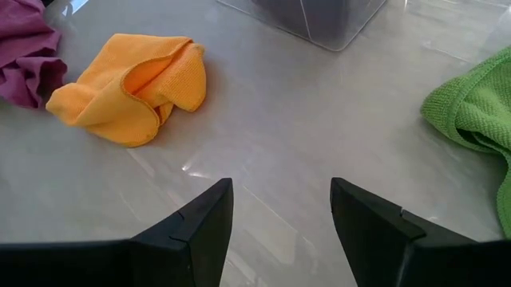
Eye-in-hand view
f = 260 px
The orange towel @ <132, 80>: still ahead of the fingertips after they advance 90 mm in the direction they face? yes
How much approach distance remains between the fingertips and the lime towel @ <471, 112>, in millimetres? Approx. 84 mm.
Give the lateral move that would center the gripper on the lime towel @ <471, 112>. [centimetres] About 14.0 cm to the right.
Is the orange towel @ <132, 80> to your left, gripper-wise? yes
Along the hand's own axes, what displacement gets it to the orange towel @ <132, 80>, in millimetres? You'd move 137 mm to the left, 26 mm up and 163 mm forward.
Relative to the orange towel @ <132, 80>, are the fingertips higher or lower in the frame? The fingertips are lower in the frame.
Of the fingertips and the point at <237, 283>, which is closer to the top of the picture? The fingertips are closer to the top edge than the point at <237, 283>.
